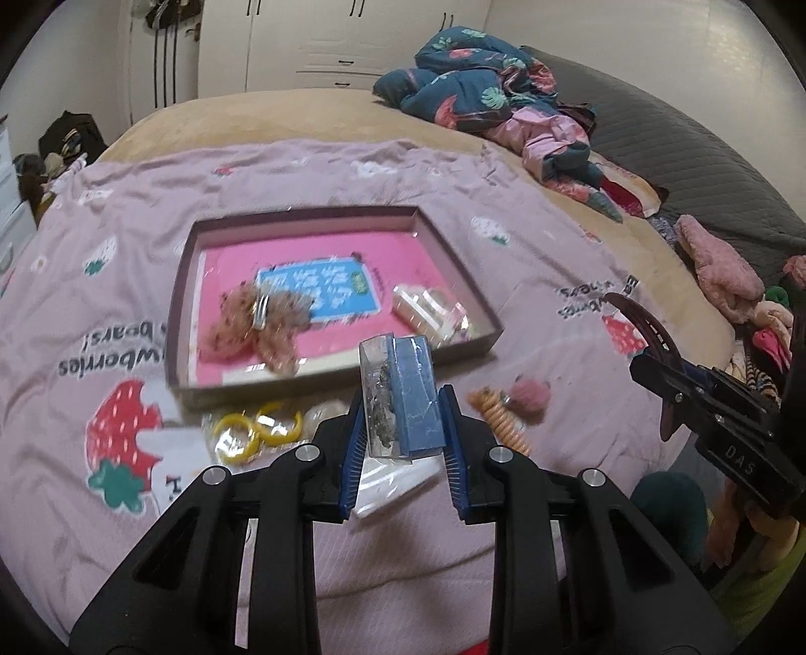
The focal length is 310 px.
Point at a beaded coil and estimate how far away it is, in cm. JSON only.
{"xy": [504, 418], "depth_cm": 25.2}
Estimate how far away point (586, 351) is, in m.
0.335
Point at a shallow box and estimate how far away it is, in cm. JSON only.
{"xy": [456, 270], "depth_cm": 35.7}
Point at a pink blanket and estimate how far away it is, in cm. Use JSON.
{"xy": [529, 262], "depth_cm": 42.9}
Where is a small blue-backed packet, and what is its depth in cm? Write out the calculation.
Position in the image: (403, 398)
Opposite edges: (363, 400), (436, 394)
Span in pixels = sqrt((436 - 363)**2 + (400 - 394)**2) = 73 px
Physical span ~ 2.5 cm
Depth = focal length * physical span / span in pixels = 310 * 2.5 / 73 = 10.6 cm
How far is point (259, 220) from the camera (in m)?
0.338
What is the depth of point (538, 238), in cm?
48.1
